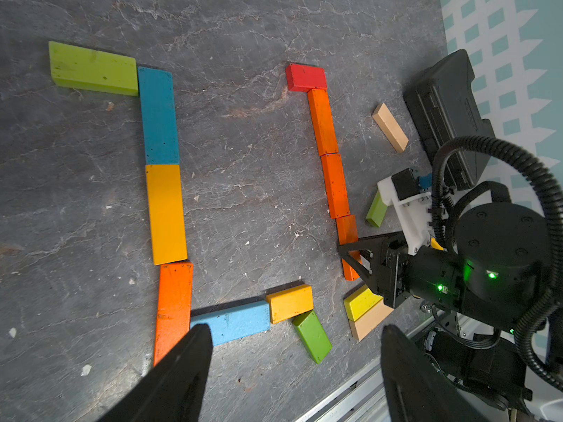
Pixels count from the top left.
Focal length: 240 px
Q: Quick one: depth of the red block at (305, 76)? Use cm.
A: 32.8
Q: Quick one: depth of point (205, 301)? Use cm.
A: 26.1
Q: Quick one: depth of point (216, 20)? Use cm.
A: 28.6
Q: Quick one: depth of point (43, 132)? Use cm.
A: 20.8
